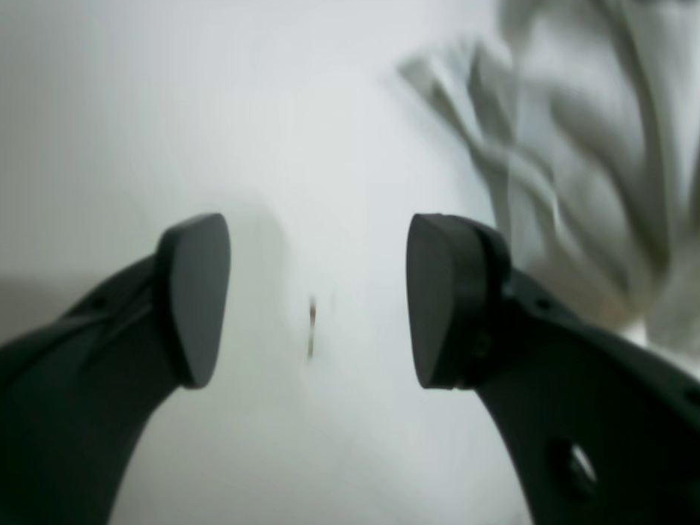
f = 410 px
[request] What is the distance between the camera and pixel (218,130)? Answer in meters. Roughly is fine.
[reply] 0.22 meters
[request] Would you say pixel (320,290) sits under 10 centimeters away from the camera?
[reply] No
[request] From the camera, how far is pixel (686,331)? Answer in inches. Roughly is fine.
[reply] 7 inches
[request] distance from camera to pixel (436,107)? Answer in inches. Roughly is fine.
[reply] 9 inches
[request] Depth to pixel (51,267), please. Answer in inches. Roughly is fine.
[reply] 7 inches
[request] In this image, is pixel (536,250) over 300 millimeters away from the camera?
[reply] No
